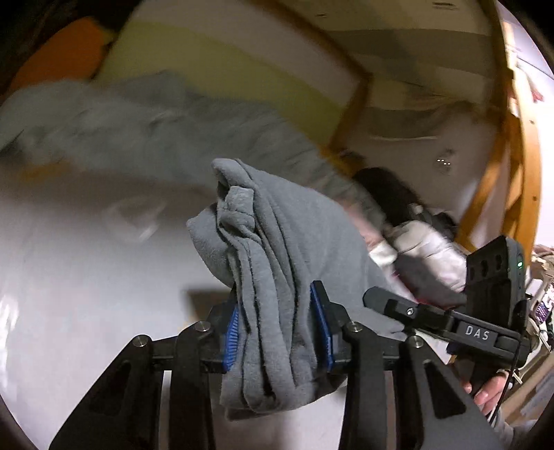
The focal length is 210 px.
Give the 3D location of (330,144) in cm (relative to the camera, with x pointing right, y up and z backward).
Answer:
(38.8, 61.9, -138.9)

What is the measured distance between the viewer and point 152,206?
0.37 m

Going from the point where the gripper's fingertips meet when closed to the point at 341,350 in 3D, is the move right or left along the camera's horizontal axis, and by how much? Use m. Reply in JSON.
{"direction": "right", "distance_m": 0.026}

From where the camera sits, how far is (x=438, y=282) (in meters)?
0.50

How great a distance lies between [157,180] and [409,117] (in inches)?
48.83

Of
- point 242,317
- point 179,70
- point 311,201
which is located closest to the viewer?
point 242,317

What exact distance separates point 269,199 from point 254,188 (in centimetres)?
1.2

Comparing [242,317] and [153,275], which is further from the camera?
[153,275]

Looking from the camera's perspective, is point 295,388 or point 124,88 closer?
point 295,388

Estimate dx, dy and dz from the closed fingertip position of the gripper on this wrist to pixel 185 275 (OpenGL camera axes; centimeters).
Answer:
(-12.0, -2.4, -13.0)

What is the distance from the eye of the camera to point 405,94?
2.916ft

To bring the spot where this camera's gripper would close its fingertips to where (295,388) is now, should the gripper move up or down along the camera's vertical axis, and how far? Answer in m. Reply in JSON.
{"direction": "down", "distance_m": 0.037}

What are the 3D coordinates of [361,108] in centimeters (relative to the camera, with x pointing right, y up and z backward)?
(58.1, 82.9, -118.5)

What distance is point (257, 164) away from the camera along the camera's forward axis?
2.077ft

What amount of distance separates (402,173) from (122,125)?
4.198ft

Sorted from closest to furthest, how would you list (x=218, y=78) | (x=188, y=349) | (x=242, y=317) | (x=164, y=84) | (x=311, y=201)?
(x=188, y=349), (x=242, y=317), (x=311, y=201), (x=164, y=84), (x=218, y=78)

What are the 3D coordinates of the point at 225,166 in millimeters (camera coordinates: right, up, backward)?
(-33, 43, -134)

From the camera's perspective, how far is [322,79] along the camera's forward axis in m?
1.05

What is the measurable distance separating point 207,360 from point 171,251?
0.26 m

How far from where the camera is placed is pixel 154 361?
2.40 inches

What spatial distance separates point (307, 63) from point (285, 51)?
0.536 ft

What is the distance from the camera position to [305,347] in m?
0.09

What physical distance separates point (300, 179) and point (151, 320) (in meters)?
0.64

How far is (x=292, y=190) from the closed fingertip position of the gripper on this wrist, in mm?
69

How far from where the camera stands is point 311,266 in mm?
120

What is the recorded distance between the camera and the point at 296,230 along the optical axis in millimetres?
130

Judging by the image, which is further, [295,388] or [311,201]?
[311,201]
